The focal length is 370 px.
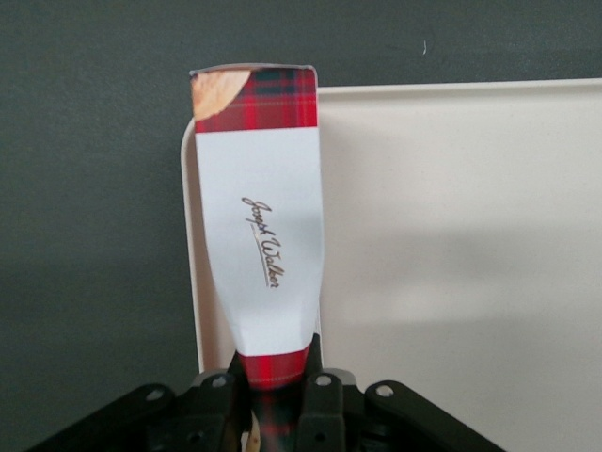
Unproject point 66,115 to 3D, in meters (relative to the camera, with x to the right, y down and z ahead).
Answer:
(-0.127, -0.062, 0.194)

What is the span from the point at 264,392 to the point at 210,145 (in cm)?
8.4

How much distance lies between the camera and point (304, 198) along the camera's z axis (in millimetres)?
117

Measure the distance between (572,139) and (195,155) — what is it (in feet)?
0.67

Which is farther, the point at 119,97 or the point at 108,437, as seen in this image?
the point at 119,97

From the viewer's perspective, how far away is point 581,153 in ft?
0.66

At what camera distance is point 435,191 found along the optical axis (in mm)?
202

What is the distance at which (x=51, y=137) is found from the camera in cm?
19.6

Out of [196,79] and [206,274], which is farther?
[206,274]

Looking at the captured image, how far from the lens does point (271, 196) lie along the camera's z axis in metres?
0.12

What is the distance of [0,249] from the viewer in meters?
0.20

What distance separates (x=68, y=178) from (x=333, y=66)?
15.6cm

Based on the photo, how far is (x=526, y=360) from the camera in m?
0.21

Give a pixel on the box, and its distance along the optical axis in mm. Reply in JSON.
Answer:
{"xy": [264, 235], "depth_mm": 119}

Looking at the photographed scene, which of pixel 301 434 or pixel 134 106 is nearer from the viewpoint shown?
pixel 301 434

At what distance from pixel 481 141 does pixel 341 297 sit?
0.12 m

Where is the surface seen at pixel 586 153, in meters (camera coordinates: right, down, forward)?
(0.157, -0.043, 0.202)

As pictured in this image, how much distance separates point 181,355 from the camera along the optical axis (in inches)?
8.38
